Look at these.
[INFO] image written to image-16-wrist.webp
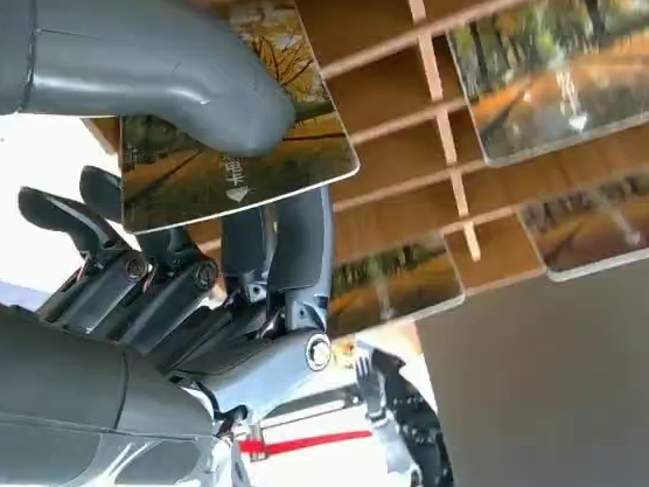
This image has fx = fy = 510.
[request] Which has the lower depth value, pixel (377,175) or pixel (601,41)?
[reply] pixel (601,41)
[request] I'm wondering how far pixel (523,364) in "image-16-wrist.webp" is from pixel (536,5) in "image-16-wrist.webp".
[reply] roughly 20.8 cm
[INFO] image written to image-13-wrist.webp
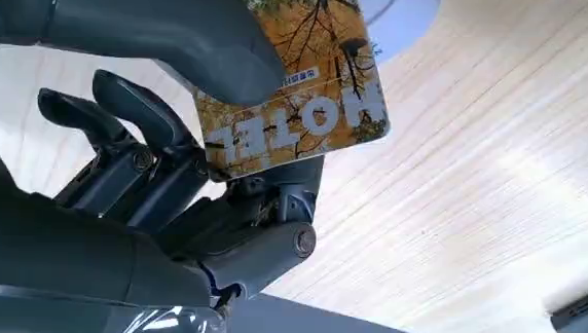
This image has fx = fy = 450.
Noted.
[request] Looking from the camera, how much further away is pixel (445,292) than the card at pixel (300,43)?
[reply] roughly 26.0 cm
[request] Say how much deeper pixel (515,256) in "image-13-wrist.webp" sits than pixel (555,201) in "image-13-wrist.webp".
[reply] roughly 5.2 cm
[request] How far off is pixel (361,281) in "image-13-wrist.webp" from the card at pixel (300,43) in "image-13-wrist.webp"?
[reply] roughly 26.3 cm
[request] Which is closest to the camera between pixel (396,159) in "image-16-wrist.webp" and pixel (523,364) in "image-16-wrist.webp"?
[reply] pixel (396,159) in "image-16-wrist.webp"
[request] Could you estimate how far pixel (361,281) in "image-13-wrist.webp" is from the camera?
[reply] roughly 34.8 cm
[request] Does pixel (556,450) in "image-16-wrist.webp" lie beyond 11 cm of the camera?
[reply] yep
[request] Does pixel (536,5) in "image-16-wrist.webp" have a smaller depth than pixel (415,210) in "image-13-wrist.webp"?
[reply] yep
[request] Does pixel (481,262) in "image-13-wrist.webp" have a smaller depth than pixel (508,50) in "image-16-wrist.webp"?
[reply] nope
